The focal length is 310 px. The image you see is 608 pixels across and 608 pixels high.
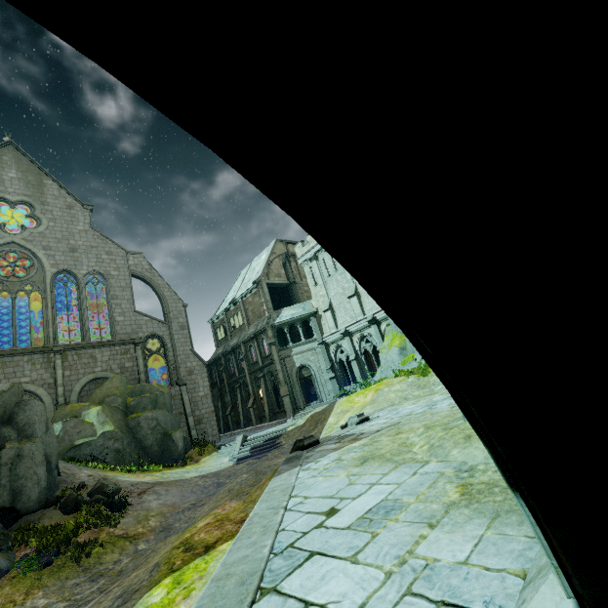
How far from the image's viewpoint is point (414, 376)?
18.5 m

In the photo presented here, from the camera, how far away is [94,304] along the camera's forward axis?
38.5 meters

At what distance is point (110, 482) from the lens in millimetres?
14884

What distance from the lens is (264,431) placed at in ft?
80.9

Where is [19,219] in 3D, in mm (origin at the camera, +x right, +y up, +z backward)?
(-28380, 8431, -30958)

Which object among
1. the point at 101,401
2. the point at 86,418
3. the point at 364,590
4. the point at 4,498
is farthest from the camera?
the point at 101,401

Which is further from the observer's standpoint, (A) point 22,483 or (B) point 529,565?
(A) point 22,483

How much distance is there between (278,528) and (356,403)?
15.2 m

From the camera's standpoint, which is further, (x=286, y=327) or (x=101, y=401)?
(x=286, y=327)

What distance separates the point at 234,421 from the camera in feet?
119

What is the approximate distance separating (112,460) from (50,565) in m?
11.0

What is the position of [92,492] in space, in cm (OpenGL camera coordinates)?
(-954, -849, -1413)

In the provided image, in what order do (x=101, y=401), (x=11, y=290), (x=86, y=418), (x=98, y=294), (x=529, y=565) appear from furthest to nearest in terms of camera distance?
1. (x=98, y=294)
2. (x=11, y=290)
3. (x=101, y=401)
4. (x=86, y=418)
5. (x=529, y=565)

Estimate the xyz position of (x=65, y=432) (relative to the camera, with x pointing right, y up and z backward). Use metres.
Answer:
(-14.61, -7.92, -19.21)

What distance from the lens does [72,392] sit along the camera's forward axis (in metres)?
24.0

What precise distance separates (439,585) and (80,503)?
16.0 m

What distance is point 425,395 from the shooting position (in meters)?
15.8

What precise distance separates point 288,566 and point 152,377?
34454mm

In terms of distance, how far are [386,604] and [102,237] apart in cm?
3565

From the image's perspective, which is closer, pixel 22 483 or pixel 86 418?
pixel 22 483

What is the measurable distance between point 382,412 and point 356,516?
10978 millimetres

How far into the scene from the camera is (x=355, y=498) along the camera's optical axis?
497 centimetres

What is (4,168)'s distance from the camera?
27.4 m
